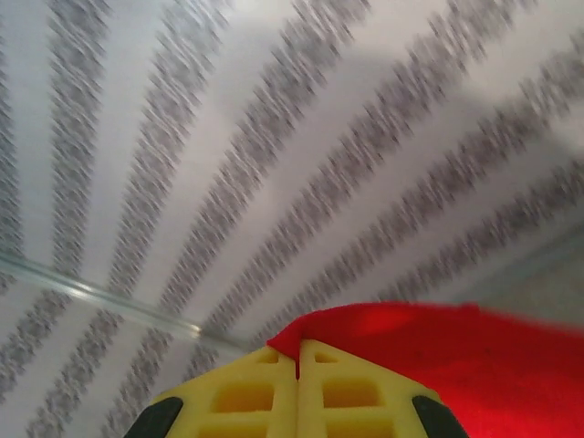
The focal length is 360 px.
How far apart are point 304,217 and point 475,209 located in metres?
0.28

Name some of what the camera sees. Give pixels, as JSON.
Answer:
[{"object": "red cloth", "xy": [438, 347]}]

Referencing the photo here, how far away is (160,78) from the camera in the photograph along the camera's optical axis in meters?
0.48

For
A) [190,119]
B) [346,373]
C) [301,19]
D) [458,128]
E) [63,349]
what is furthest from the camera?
[63,349]

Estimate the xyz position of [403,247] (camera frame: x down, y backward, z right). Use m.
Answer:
(0.044, -0.641, 0.199)

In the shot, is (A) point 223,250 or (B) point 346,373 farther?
(A) point 223,250

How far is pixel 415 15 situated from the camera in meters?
0.38

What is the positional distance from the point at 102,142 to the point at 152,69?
0.588 ft

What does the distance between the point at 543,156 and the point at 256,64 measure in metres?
0.39

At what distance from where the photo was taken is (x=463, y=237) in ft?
1.97

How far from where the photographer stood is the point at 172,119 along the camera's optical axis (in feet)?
1.74

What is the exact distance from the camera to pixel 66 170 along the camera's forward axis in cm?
64.1

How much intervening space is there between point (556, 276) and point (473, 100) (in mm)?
301

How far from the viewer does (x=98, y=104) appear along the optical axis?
53.0cm

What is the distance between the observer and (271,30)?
1.363ft

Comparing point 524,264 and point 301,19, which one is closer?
point 301,19

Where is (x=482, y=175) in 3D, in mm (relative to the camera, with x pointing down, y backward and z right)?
(-67, -507, 270)

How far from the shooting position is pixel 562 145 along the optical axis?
454mm
